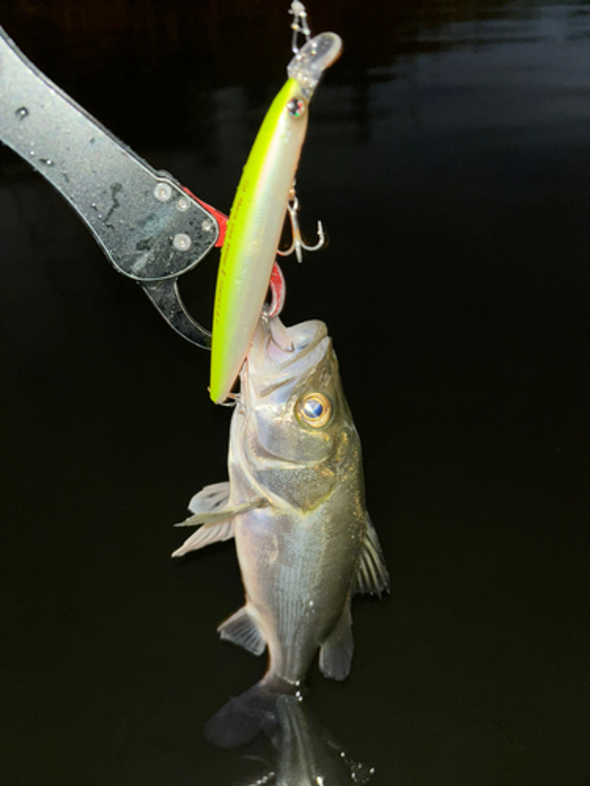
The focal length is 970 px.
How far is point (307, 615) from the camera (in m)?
0.442
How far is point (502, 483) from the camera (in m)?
0.534
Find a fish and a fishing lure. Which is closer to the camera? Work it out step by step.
Fish: pixel (293, 510), depth: about 42.0 cm
Fishing lure: pixel (263, 211), depth: about 33.8 cm
Depths: 33.8 < 42.0
Closer to the camera: fishing lure
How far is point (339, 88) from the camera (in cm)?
53.9
